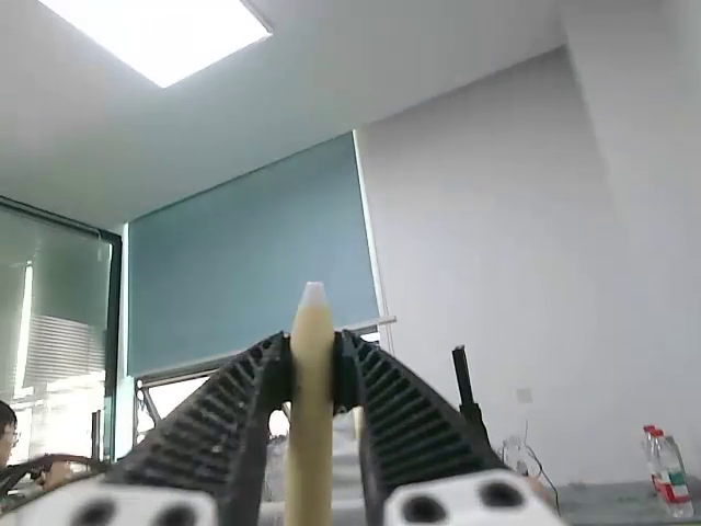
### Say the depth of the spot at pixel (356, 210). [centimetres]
225.6 cm.

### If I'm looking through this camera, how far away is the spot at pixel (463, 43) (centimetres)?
185.6 cm.

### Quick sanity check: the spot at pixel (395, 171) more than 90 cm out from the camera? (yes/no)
Yes.

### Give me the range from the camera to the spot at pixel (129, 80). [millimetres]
1877 mm.

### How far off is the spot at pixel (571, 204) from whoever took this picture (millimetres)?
1789 mm.

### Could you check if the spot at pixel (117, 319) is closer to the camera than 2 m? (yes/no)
No.

